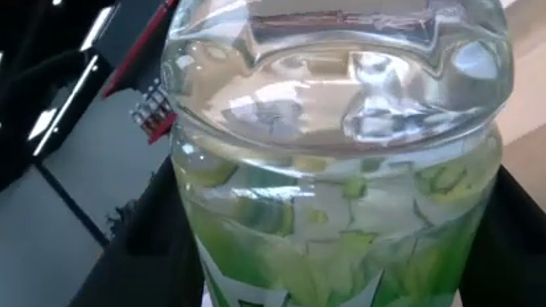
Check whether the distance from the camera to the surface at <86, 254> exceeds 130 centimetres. No.
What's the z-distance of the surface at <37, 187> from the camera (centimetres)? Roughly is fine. Approx. 59 centimetres.
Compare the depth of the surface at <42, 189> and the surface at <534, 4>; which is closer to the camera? The surface at <534, 4>.
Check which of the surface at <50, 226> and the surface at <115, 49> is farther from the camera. The surface at <115, 49>.
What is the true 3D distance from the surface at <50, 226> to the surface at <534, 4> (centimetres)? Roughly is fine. Approx. 65 centimetres.
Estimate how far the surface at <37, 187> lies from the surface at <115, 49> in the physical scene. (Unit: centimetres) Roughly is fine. Approx. 186 centimetres.
